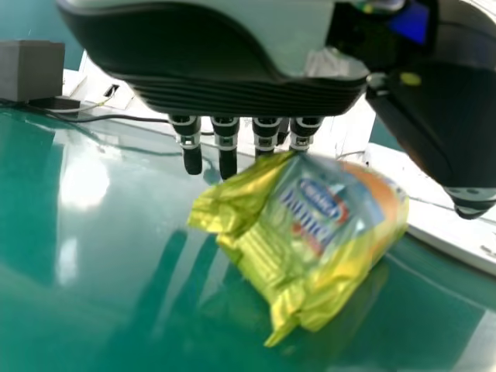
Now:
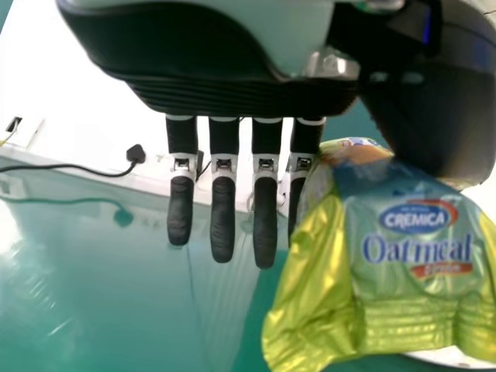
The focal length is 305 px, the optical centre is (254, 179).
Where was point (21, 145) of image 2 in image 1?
[119, 108]
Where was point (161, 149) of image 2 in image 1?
hidden
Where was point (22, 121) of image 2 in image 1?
[119, 88]
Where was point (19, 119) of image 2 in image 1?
[116, 86]
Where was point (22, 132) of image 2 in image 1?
[119, 97]
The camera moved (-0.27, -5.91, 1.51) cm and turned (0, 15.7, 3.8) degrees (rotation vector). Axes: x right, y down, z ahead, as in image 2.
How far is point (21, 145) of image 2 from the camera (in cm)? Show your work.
Same point in image 1: (119, 108)
Lens distortion: too large to triangulate
Depth ≈ 46.2 cm
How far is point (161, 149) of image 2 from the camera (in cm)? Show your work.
Same point in image 1: hidden, so can't triangulate
Depth ≈ 57.2 cm
